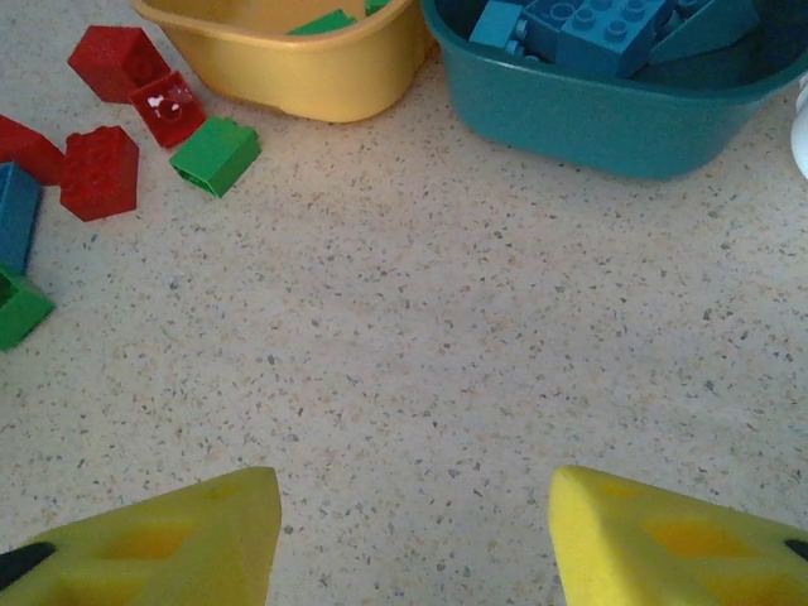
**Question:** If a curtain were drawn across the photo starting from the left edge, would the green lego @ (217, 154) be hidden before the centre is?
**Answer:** yes

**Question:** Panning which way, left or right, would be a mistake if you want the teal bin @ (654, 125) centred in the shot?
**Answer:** left

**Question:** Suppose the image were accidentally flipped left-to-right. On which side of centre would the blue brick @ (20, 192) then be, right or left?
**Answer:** right

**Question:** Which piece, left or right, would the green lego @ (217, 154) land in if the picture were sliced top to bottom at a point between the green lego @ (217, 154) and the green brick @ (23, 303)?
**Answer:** right

